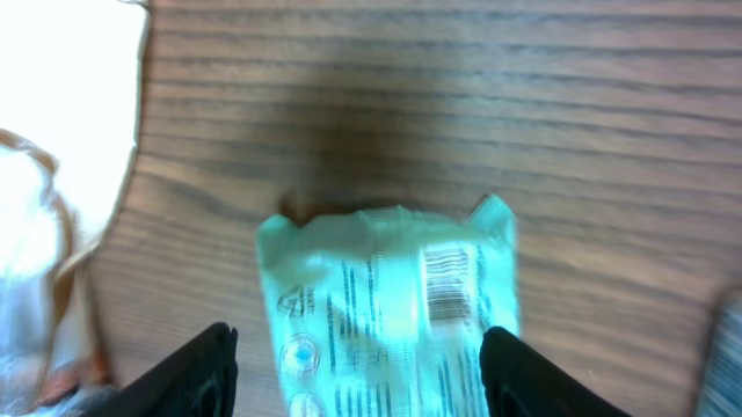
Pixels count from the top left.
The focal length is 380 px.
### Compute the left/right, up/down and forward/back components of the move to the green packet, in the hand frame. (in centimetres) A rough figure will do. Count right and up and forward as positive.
(1, 0, 2)

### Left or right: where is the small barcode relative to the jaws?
right

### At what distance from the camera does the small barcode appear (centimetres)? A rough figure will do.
12

